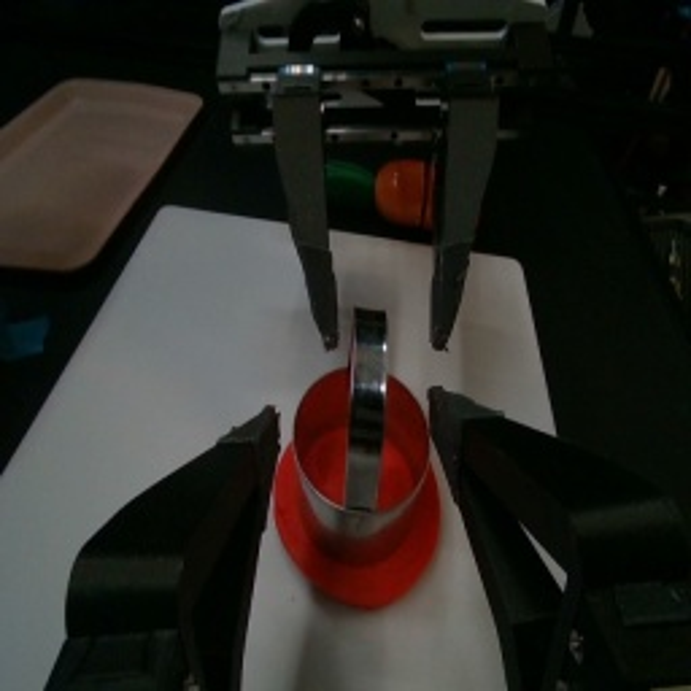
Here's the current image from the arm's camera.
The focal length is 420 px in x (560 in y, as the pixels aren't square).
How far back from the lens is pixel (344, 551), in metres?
0.167 m
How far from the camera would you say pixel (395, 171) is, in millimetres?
295 mm
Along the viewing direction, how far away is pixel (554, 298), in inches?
11.4 in
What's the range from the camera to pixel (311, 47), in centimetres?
16.6 cm
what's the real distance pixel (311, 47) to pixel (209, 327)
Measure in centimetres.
13.8 cm
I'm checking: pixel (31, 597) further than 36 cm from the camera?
no
